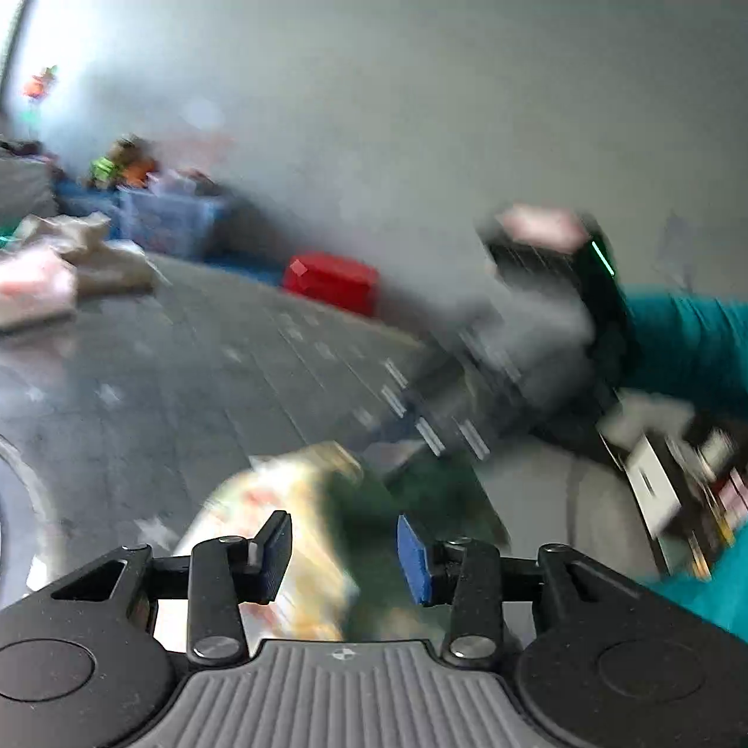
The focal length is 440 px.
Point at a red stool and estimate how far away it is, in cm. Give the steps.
Pixel: (337, 281)
Edge pixels: (288, 265), (375, 292)
Size in pixels = sqrt((375 - 288)^2 + (292 - 265)^2) = 91 px
Real size: about 31.4 cm
Distance from the camera = focal length * real size / size in pixels = 440 * 31.4 / 91 = 151.8 cm
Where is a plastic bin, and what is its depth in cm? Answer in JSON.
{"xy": [170, 225], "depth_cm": 149.5}
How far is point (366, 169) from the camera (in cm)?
150.3
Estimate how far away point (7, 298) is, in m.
0.36
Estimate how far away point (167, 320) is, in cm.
47.6
